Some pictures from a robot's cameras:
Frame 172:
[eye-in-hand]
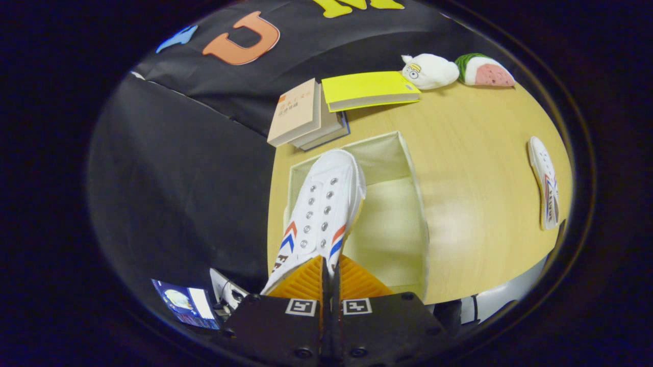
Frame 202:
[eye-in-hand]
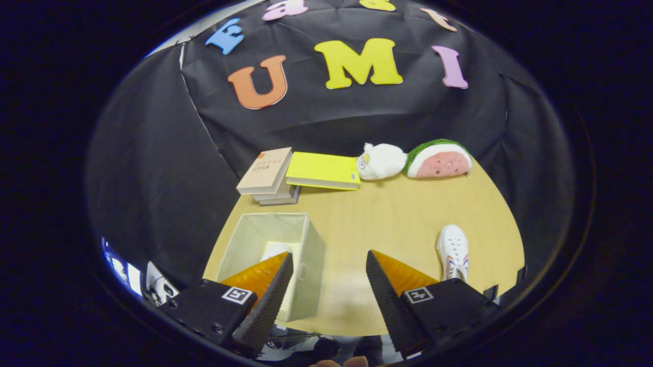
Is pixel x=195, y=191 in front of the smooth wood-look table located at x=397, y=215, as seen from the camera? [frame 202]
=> no
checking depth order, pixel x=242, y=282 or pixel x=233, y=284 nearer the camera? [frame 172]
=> Pixel x=233, y=284 is nearer the lens.
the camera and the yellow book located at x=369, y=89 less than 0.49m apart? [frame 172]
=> yes
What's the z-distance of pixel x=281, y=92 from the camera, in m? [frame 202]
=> It's 0.575m away.
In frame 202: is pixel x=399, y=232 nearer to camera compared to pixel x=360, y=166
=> yes
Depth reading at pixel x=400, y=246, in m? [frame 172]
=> It's 0.306m away.
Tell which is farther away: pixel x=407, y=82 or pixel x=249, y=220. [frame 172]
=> The more distant is pixel x=249, y=220.
